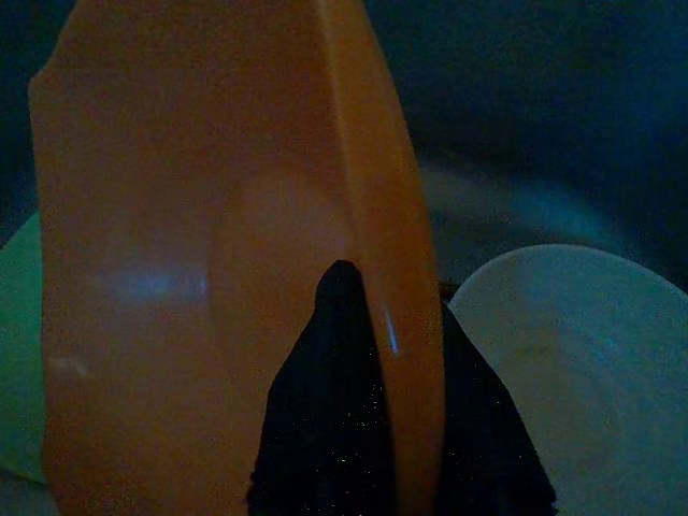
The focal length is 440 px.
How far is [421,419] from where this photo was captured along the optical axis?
0.060 m

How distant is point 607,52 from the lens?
23.9 cm

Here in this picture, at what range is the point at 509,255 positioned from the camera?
0.239 meters

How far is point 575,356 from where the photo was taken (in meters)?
0.237

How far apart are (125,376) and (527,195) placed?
0.270 m

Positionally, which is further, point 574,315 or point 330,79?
point 574,315

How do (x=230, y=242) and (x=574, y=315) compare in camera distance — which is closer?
(x=230, y=242)

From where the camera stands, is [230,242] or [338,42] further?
[230,242]

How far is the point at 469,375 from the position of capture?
6.2 cm

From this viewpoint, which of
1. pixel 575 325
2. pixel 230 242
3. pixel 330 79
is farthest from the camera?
pixel 575 325

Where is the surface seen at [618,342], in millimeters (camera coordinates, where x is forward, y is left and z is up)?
(235, -153, -51)

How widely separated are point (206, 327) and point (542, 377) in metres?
0.180

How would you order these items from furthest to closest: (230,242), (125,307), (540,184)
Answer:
(540,184), (125,307), (230,242)

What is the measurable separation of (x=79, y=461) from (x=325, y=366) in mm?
178

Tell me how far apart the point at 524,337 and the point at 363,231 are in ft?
0.688

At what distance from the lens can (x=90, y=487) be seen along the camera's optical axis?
17.5 centimetres

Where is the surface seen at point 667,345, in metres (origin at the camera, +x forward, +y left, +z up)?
(0.223, -0.171, -0.051)

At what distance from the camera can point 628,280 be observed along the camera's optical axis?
0.769ft

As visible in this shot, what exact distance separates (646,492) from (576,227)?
16.1 cm

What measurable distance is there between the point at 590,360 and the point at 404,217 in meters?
0.224

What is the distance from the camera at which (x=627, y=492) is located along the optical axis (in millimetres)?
203

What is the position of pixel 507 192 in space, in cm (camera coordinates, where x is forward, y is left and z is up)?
(30.3, -11.7, 4.1)

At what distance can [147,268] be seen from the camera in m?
0.186
